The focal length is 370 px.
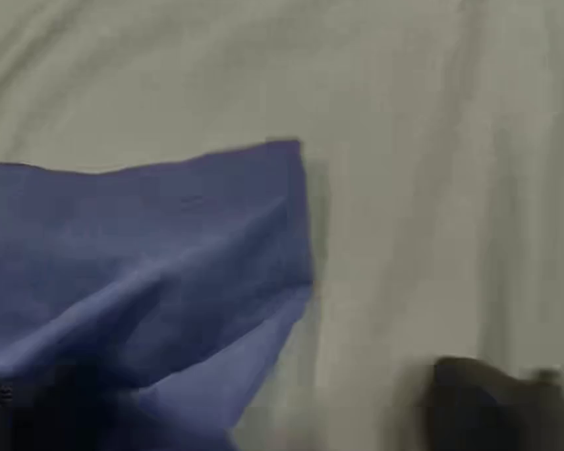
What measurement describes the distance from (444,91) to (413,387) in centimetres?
11.9

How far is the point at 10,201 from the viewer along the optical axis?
0.096 meters

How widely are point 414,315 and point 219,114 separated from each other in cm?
10.0

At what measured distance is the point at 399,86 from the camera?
147 millimetres

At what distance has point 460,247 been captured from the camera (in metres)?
0.116

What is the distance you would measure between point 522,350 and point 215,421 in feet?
0.312

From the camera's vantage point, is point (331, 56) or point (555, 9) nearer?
point (331, 56)

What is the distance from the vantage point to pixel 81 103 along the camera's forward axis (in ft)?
0.461

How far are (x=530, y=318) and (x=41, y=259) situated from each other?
0.150 metres

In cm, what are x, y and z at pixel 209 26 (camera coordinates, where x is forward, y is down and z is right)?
(16.2, -9.6, -3.5)

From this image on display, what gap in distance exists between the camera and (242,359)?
3.33 inches

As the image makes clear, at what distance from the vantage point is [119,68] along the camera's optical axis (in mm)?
150

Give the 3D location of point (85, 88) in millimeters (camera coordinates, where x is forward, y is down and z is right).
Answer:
(144, -60, -88)

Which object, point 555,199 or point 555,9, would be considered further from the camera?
point 555,9

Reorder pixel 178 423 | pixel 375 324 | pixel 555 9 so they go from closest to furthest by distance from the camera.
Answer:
1. pixel 178 423
2. pixel 375 324
3. pixel 555 9

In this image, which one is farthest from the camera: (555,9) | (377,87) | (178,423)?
(555,9)

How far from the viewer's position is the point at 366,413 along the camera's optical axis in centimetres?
9.5

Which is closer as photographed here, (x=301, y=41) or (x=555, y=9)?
(x=301, y=41)

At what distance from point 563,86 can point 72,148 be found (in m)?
0.239

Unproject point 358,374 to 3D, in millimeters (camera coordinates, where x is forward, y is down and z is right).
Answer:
(100, 42, 22)

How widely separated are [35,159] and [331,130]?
11.9cm

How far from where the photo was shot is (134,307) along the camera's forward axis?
0.082 metres

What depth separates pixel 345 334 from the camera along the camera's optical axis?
10.4 centimetres
